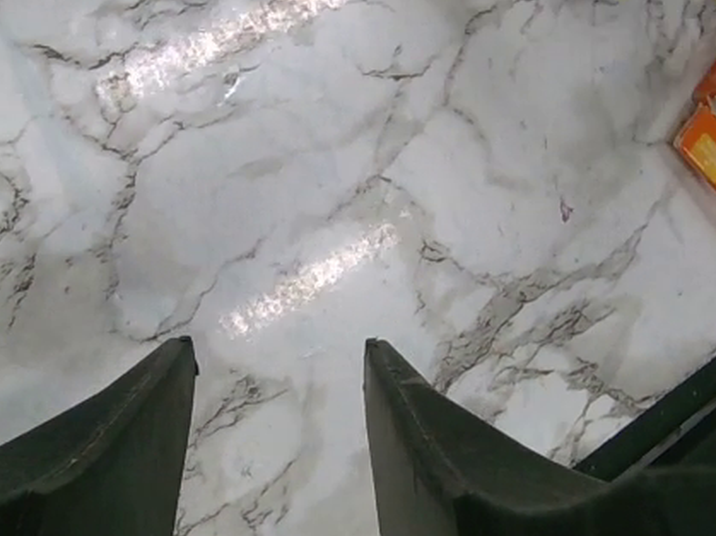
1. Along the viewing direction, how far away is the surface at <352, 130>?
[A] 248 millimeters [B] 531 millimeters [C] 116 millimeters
[A]
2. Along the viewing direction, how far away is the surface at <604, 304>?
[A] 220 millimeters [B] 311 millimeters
[B]
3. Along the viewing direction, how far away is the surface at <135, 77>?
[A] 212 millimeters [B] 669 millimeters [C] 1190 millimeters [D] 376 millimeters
[A]
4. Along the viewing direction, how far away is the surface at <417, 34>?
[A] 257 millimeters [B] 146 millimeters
[A]
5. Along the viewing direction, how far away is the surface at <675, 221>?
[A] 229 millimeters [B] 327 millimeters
[B]
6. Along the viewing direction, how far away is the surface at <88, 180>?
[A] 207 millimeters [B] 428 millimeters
[A]
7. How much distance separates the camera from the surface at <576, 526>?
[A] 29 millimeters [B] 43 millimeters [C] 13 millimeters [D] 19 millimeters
[B]
